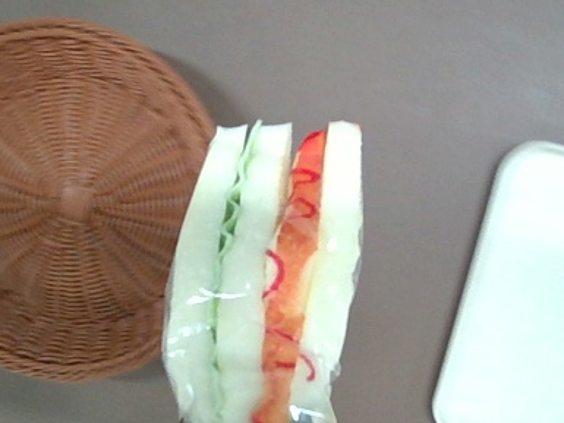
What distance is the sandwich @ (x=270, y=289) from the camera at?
151 millimetres.
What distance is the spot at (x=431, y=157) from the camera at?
466 millimetres.
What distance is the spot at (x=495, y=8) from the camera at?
444 millimetres.
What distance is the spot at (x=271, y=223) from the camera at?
162 millimetres.
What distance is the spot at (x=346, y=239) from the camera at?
158 millimetres.
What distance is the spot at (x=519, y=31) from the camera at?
443 millimetres.
